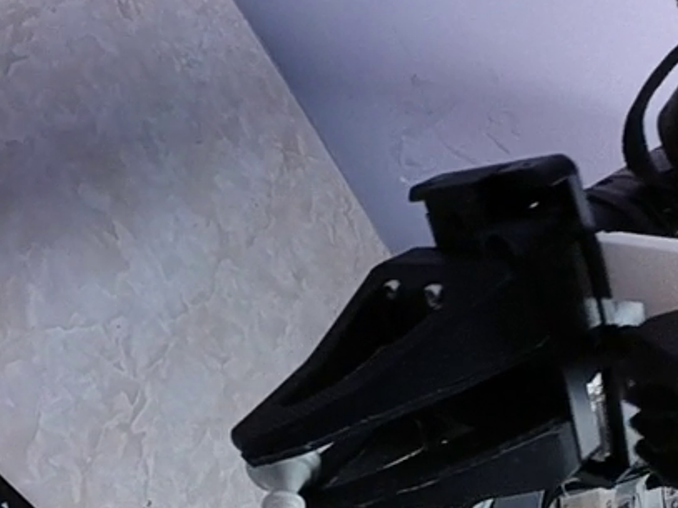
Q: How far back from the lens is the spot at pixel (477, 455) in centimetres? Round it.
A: Around 14 cm.
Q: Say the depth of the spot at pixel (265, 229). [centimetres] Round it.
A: Depth: 48 cm.
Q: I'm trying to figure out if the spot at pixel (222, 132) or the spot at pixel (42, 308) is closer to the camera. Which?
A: It looks like the spot at pixel (42, 308) is nearer.
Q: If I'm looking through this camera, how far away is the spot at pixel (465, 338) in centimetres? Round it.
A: Maybe 13 cm.
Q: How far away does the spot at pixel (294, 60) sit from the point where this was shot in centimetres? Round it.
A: Approximately 68 cm.
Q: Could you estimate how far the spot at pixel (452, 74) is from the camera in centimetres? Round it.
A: About 62 cm.
